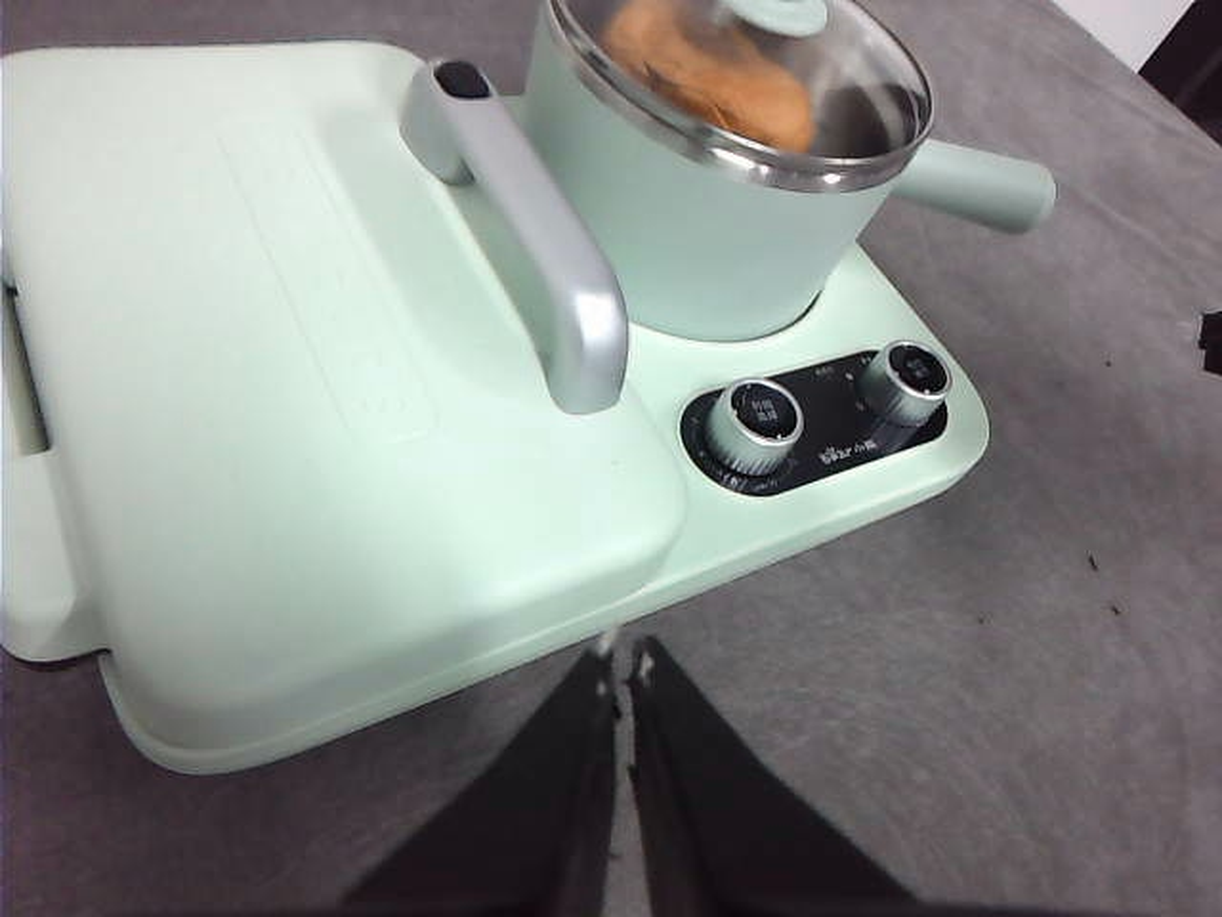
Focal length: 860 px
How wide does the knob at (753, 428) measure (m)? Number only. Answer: 0.032
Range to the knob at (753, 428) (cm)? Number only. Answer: 32.1
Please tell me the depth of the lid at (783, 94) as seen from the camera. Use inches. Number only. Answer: 13.5
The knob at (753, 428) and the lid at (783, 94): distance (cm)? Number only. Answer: 13.5
